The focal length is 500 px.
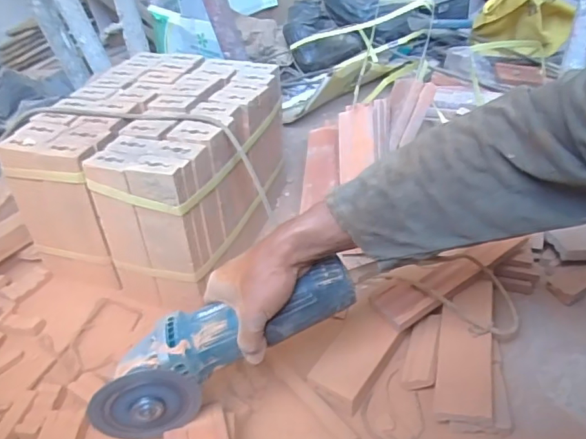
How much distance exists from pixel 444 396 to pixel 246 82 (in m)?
0.53

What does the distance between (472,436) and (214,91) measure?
0.57 metres

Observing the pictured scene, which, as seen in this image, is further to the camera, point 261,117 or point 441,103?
point 441,103

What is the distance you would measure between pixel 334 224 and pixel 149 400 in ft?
0.78

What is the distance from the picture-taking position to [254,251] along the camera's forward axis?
1.555 ft

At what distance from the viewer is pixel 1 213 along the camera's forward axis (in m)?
0.81

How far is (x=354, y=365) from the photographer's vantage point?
596 millimetres

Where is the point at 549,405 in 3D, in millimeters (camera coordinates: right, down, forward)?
(297, 214, 572)

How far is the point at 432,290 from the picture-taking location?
64.3 centimetres

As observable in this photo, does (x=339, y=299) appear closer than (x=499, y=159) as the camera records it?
No

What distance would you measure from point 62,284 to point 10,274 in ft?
0.26

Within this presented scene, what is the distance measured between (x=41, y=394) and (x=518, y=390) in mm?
568

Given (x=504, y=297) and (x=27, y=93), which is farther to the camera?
(x=27, y=93)

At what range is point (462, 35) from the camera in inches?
53.54

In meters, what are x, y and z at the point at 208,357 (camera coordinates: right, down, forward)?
(-0.081, 0.133, 0.492)

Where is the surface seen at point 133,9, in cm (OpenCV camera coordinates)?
(-32.4, -42.8, 102.0)

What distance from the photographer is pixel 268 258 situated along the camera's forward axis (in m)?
0.46

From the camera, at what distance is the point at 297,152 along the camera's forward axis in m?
1.06

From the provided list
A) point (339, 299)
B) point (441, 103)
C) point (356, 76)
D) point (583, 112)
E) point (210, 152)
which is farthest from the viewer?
point (356, 76)

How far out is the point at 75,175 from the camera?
647mm

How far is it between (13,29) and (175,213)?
1071 millimetres

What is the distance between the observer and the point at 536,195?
37.0 centimetres

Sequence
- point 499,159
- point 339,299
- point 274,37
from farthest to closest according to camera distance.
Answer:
point 274,37
point 339,299
point 499,159
